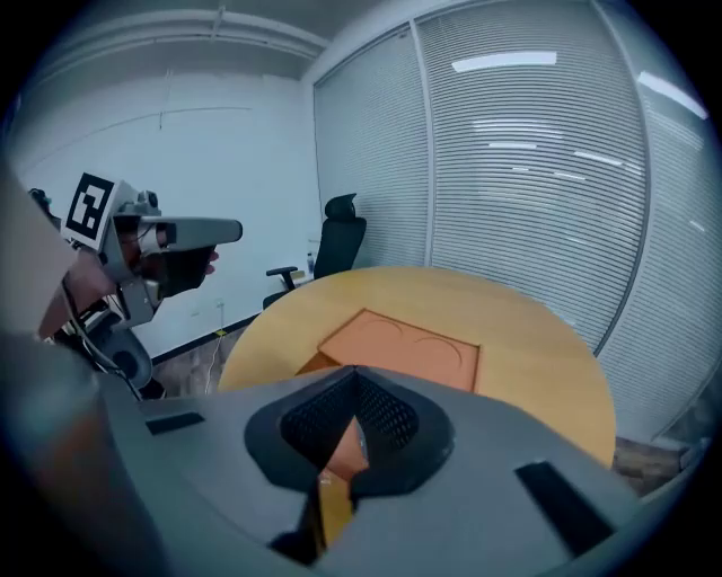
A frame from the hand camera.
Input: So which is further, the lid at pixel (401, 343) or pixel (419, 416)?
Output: Of the lid at pixel (401, 343) and pixel (419, 416), the one with the larger depth is the lid at pixel (401, 343).
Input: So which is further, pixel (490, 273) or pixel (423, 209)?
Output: Of pixel (490, 273) and pixel (423, 209), the one with the larger depth is pixel (423, 209).
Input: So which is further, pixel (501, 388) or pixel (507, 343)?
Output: Of pixel (501, 388) and pixel (507, 343), the one with the larger depth is pixel (507, 343).
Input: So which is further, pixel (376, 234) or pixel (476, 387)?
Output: Of pixel (376, 234) and pixel (476, 387), the one with the larger depth is pixel (376, 234).
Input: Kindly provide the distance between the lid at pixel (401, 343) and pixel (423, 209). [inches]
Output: Going straight from the lid at pixel (401, 343) to pixel (423, 209) covers 35.4 inches.
